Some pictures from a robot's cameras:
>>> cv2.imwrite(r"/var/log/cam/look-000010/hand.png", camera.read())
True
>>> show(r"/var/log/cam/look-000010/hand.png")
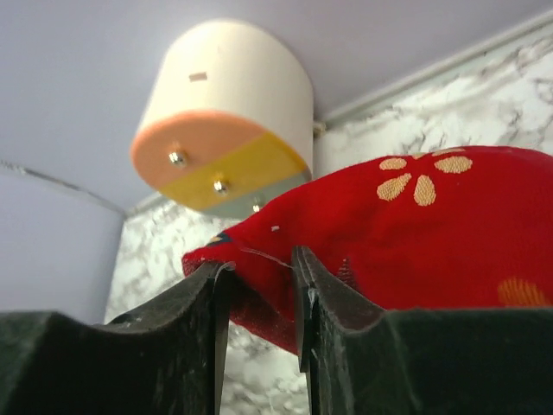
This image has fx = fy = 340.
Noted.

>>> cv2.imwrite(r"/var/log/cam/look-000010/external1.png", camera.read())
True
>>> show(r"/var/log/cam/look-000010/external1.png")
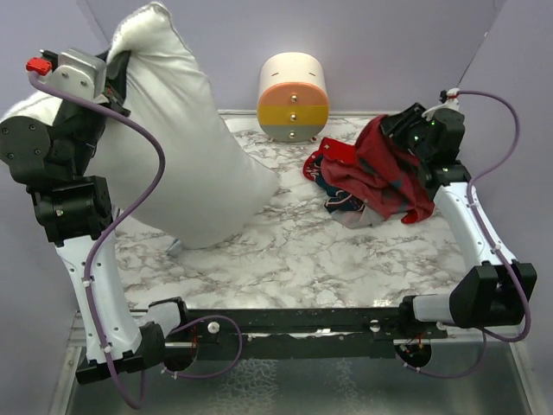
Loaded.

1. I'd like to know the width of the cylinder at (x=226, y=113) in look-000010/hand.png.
21.6 cm
